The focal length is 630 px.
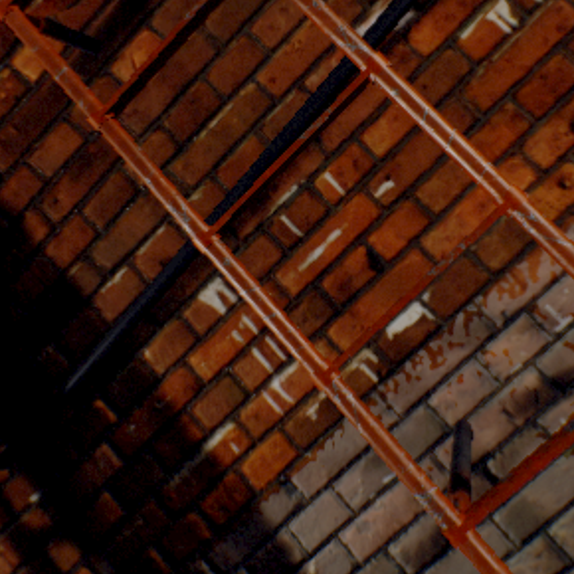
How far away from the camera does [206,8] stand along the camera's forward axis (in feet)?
3.58

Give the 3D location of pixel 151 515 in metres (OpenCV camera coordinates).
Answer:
(-0.34, 0.56, 1.78)

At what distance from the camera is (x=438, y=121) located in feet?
3.26

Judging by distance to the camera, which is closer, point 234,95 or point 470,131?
point 470,131

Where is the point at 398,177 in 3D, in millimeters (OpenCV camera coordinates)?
(265, -267, 1462)

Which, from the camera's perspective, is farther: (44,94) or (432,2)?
(44,94)

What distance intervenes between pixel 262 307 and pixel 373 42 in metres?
0.66

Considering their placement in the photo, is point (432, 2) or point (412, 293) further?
point (432, 2)

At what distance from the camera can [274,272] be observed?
5.18ft

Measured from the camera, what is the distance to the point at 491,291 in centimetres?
146

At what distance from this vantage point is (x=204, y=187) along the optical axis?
1.57m

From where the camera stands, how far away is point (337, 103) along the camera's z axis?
3.38 feet

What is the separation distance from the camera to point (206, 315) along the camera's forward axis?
1.64 meters

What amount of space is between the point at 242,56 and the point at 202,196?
361 mm

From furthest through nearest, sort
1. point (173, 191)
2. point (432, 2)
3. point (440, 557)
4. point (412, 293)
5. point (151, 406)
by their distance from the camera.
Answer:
1. point (151, 406)
2. point (440, 557)
3. point (432, 2)
4. point (173, 191)
5. point (412, 293)

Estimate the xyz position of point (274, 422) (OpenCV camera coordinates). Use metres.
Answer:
(-0.03, 0.31, 1.65)

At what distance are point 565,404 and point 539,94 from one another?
694mm

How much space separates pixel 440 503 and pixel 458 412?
475 mm

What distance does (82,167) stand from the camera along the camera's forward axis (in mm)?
1599

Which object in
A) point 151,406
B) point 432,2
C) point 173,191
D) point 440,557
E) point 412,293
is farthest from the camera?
point 151,406

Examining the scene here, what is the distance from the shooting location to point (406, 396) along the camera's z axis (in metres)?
1.55

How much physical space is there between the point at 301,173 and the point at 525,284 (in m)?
0.57

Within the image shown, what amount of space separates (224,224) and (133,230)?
574 millimetres
